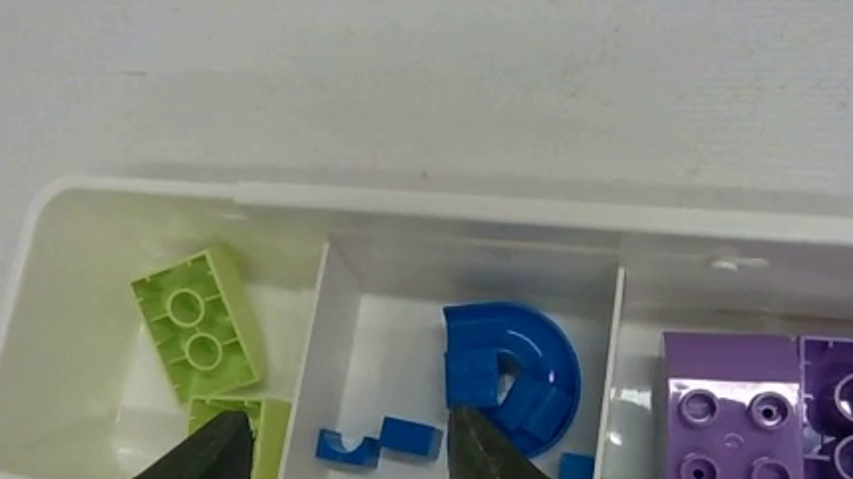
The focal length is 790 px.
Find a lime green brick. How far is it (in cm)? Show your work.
Position in the image: (197, 309)
Edges: (178, 263), (230, 390)
Size in the image = sqrt((230 - 178)^2 + (390 - 263)^2) = 137 px
Actual size ≈ 4.6 cm
Distance = focal length * actual size / size in the image = 790 * 4.6 / 137 = 26.5 cm
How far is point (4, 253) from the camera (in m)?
0.328
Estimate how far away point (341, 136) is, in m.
0.296
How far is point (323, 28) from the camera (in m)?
0.310
